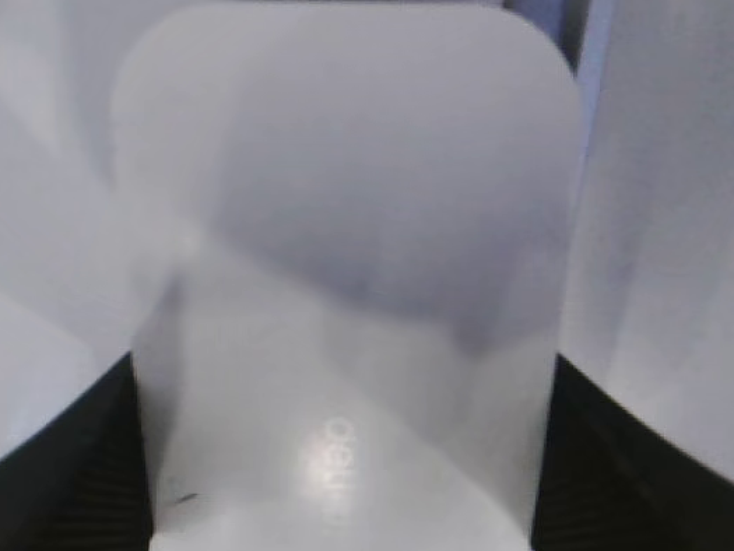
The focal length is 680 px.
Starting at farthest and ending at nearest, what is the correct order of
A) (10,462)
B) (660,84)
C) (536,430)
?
(660,84) > (536,430) > (10,462)

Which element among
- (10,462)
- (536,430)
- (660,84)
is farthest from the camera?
(660,84)

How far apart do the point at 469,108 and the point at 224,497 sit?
0.07 m

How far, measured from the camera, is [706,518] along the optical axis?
0.07 meters

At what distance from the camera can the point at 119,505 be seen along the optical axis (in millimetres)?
93

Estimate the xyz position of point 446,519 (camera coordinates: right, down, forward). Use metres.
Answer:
(0.012, 0.037, 0.107)

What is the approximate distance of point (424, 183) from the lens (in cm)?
8.9

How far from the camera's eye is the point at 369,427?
0.10 metres

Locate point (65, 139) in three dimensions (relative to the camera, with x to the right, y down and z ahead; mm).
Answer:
(-56, -25, 124)

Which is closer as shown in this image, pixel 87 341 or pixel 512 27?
pixel 512 27

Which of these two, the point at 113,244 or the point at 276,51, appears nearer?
the point at 276,51

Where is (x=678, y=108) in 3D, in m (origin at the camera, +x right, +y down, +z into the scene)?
(0.061, -0.033, 0.135)

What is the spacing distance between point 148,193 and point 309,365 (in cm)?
3.2

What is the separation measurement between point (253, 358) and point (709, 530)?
5.8cm

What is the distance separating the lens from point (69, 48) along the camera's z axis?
11.7 centimetres

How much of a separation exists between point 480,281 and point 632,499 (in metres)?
0.03

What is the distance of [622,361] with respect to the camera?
164 mm

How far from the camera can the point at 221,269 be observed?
9.2cm

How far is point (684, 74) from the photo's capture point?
0.434ft

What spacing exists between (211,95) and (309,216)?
0.02 metres

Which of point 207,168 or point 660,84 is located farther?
point 660,84

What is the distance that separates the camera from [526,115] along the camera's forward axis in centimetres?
8.7
